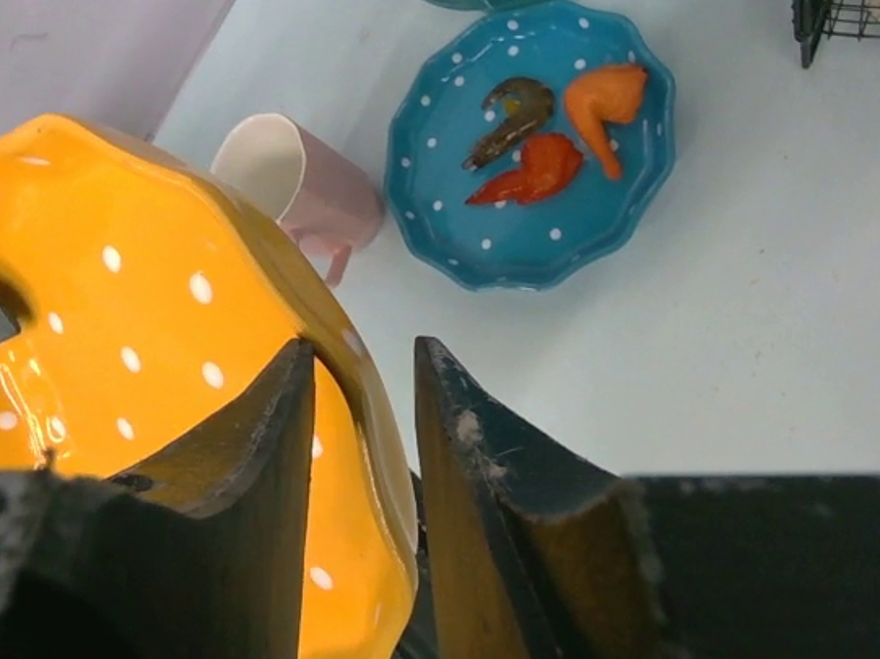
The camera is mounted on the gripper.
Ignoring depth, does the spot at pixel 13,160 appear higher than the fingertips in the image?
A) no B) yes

B) yes

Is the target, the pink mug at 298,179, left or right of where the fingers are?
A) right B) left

B) left

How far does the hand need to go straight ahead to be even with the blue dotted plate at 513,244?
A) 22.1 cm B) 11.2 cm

A) 22.1 cm

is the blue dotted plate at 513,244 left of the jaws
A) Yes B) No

B) No

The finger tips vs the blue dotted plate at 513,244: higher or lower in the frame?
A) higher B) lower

B) lower

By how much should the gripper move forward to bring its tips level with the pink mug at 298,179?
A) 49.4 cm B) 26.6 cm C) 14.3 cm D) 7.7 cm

B) 26.6 cm

